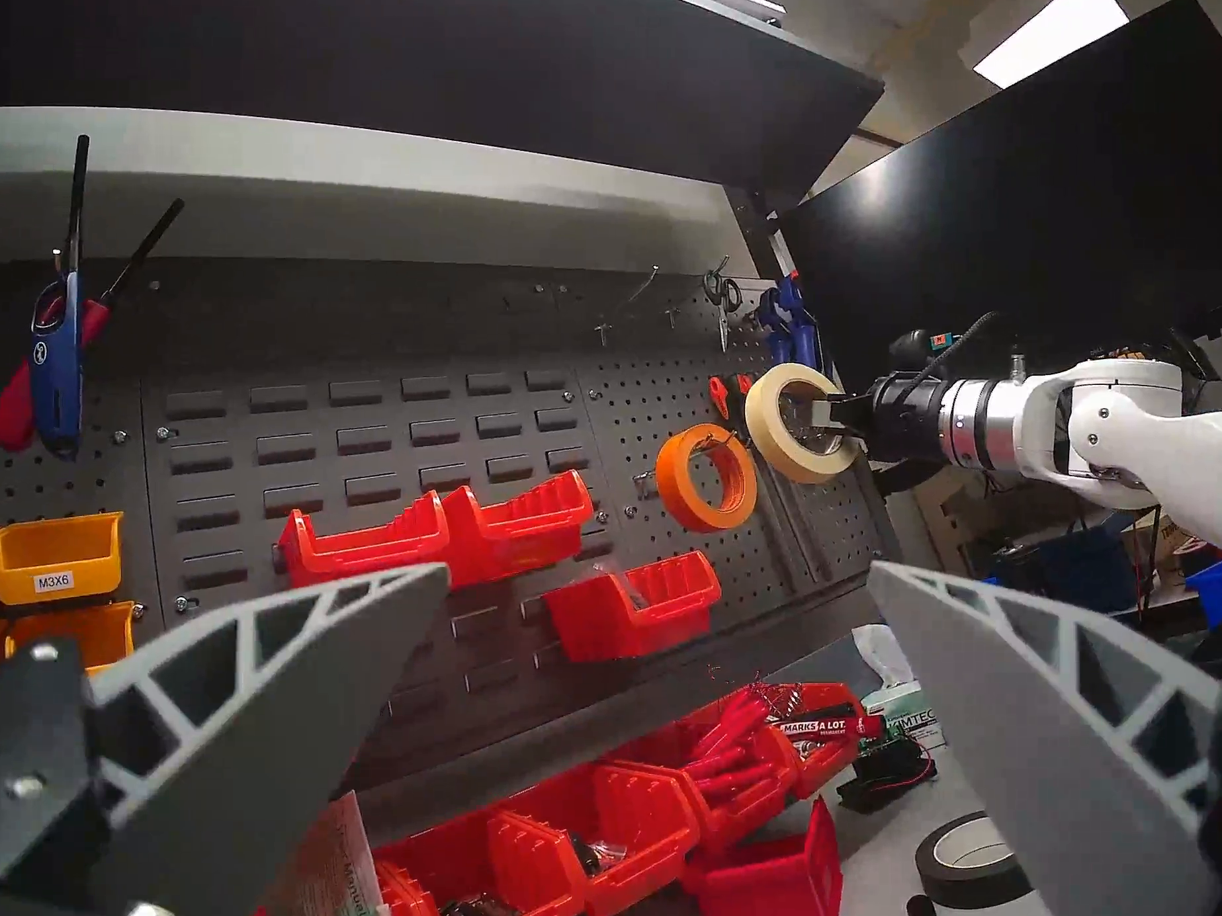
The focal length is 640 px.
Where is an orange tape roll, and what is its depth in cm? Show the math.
Pixel: (712, 440)
Opposite edges: (689, 428), (723, 530)
Size in pixels = √((723 - 689)² + (530 - 428)²) = 108 px
Actual size ≈ 11.5 cm
Distance from the camera = focal length × actual size / size in pixels = 640 × 11.5 / 108 = 68.1 cm
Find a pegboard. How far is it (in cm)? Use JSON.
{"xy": [335, 390], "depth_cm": 62.8}
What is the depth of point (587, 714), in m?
0.643
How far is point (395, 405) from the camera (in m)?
0.656
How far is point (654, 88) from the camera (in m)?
0.823
